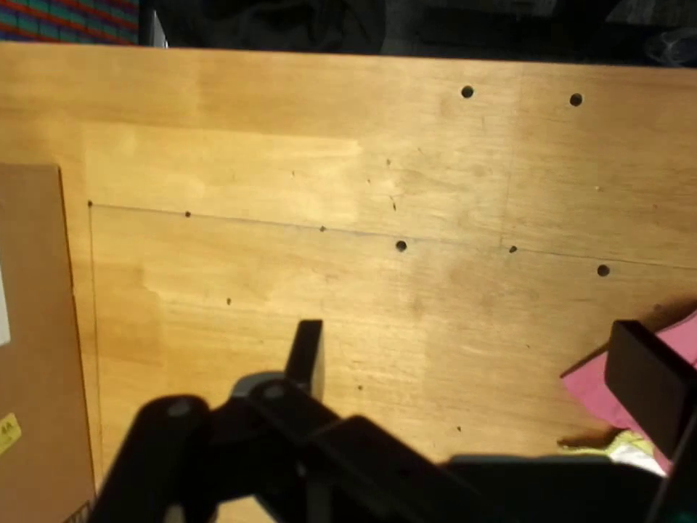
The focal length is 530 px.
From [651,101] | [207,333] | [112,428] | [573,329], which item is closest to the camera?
[651,101]

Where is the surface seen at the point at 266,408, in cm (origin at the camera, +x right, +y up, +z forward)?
(-1.7, -3.0, 10.9)

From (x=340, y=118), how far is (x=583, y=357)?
0.277 meters

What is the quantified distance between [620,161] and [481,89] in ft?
0.384

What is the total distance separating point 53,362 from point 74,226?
12.9cm

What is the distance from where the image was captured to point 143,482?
0.290ft

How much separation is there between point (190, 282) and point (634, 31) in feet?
3.565

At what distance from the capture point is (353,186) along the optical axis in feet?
1.465

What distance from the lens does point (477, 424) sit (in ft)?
1.491

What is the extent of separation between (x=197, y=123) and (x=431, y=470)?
44.3cm

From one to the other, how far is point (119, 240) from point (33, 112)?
0.473 feet

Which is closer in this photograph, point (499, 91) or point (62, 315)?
point (499, 91)

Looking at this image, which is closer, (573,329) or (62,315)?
(573,329)

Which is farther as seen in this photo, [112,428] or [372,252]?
[112,428]

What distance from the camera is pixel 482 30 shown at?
1.195 metres

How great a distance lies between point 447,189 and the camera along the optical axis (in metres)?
0.427

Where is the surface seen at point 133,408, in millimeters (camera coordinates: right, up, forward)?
(-216, -148, 543)

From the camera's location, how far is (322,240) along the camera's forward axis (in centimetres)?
46.2

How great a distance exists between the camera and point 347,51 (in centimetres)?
125.9

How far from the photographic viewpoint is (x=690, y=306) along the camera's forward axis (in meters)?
0.395

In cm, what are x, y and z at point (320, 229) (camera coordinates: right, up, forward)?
(-2.4, 2.7, 46.1)

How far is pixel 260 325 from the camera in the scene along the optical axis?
0.491 m

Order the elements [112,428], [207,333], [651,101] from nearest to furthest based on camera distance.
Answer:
[651,101] < [207,333] < [112,428]
